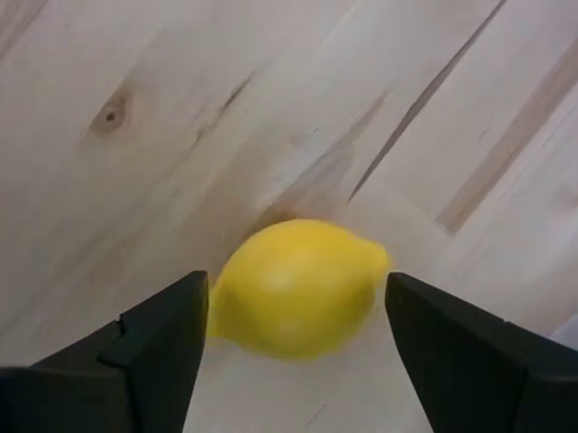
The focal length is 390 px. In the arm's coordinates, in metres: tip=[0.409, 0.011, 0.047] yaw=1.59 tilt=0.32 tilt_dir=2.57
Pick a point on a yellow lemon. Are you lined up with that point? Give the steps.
Yellow lemon: pixel (296, 286)
Going straight down, the gripper lands at: (289, 278)
Error right in the picture: about 0.003 m
Error up in the picture: about -0.003 m
Picture right, in the arm's axes = (cos(yaw), sin(yaw)) = (cos(1.59), sin(1.59)) = (-0.019, 1.000)
Picture up, in the arm's axes = (-sin(yaw), cos(yaw)) = (-1.000, -0.019)
Move = error right * picture right + error up * picture up = 0.003 * (-0.019, 1.000) + (-0.003) * (-1.000, -0.019) = (0.003, 0.003) m
Target = tip + move = (0.409, 0.011) + (0.003, 0.003) = (0.412, 0.014) m
Distance to move = sqrt(0.003^2 + 0.003^2) = 0.004 m
Lined up (within 0.02 m)? 0.004 < 0.02, so yes
